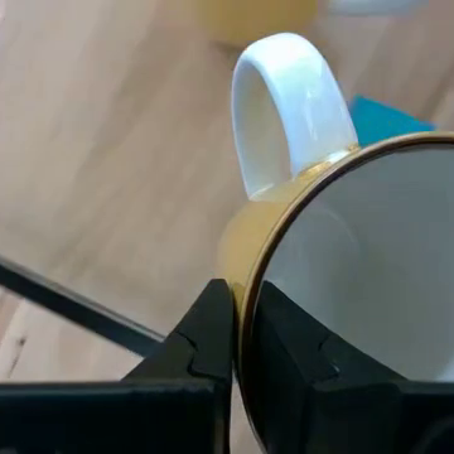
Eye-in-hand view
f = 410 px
Is it an upward or downward move in the gripper's image to point at the cream mug @ (424, 238)? Answer: up
How far does the hand need to go straight ahead to be even with the cream mug @ (424, 238) (metres)? Answer: 0.018 m
Operator here: in the gripper camera, should I jog up or down to aim at the white handle @ (286, 92)? Answer: up
Where is the cream mug @ (424, 238) left-right relative to the gripper fingers, and how far (metres)? Answer: 0.054 m to the right
side-to-side offset of the white handle @ (286, 92) from fingertips
(in metres) Answer: 0.009 m to the right
How far forward must the end effector still travel before its fingertips come level with the white handle @ (286, 92) (metres)? Answer: 0.011 m
